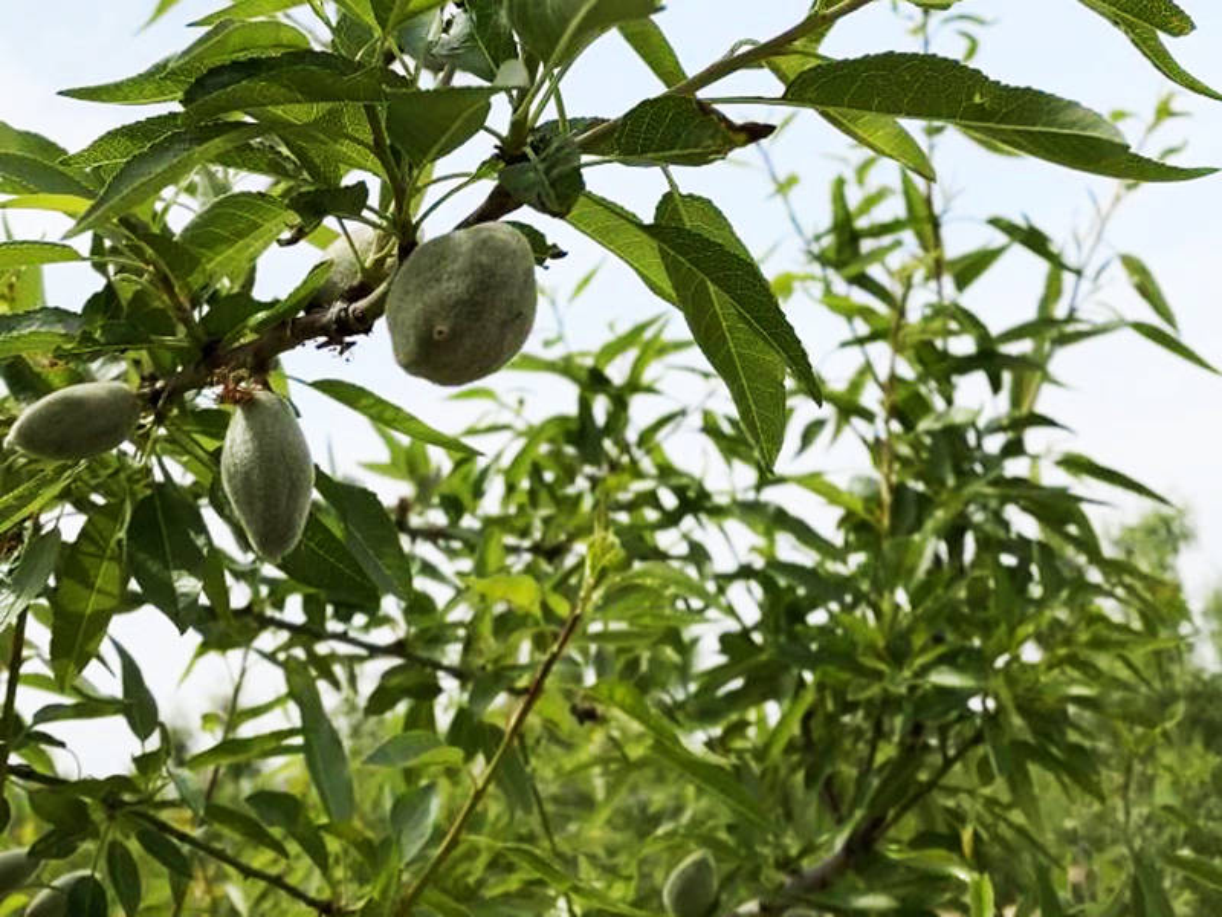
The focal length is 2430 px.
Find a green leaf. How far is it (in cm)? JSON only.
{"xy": [978, 110], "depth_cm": 48.0}
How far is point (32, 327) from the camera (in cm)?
56.4
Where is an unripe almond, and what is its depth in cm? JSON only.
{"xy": [268, 474], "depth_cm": 50.4}
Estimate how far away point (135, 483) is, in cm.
60.1
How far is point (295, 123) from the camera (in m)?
0.479
